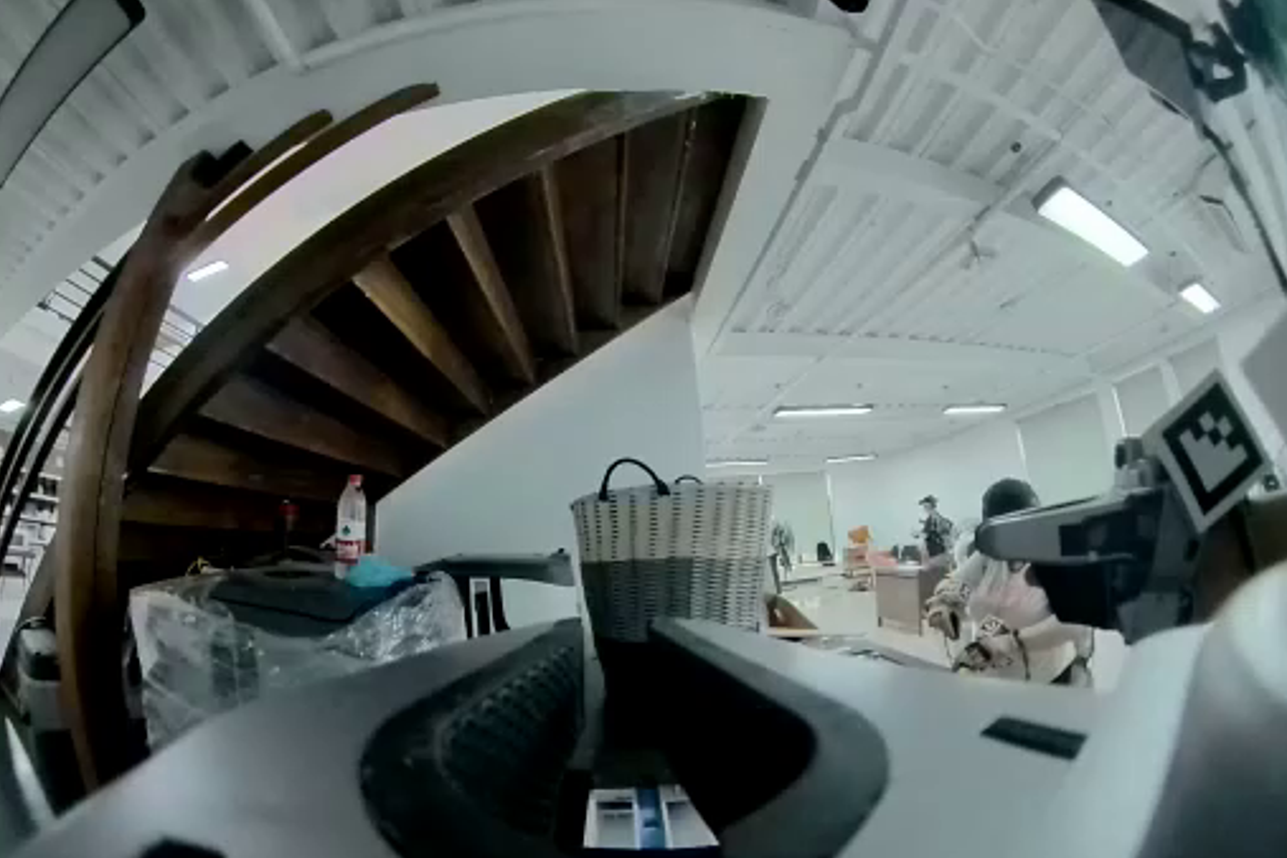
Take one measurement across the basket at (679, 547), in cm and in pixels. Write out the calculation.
Actual span ≈ 36.9 cm
Edge pixels: (580, 548), (765, 548)
Apparent span = 765 − 580 = 185 px
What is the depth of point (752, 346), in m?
2.873
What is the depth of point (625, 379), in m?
2.122
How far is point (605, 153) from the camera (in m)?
1.017
